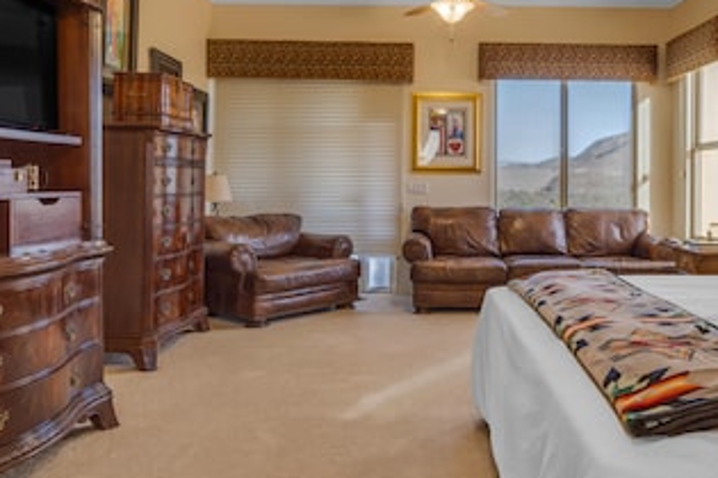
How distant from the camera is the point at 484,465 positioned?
8.57 feet

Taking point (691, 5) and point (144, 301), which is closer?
point (144, 301)

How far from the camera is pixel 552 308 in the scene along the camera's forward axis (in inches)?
86.2

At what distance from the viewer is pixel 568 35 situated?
6.26m

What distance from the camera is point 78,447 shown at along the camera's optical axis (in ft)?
9.75

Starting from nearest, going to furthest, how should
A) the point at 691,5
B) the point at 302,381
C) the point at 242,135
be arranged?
the point at 302,381, the point at 691,5, the point at 242,135

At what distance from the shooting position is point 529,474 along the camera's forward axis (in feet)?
5.87

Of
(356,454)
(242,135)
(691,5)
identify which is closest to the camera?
(356,454)

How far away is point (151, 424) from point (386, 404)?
42.0 inches

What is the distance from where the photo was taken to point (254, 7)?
651 cm

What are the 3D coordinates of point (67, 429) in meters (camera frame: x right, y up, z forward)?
(-1.08, -0.71, 2.76)

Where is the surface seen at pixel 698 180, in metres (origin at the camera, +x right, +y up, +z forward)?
(3.12, 0.53, 5.85)

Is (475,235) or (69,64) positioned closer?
(69,64)

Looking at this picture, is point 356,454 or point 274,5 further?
point 274,5

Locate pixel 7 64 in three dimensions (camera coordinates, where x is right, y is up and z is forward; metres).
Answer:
(-1.35, 0.69, 2.73)

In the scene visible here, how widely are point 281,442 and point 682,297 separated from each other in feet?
5.61

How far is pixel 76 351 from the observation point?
2.93 m

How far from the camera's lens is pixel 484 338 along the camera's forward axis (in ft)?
9.40

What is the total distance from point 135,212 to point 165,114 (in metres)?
0.63

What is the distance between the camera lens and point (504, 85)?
6450 millimetres

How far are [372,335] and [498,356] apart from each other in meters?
2.38

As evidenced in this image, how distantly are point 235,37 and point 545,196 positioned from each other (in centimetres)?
343

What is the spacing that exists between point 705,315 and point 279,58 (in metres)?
5.15
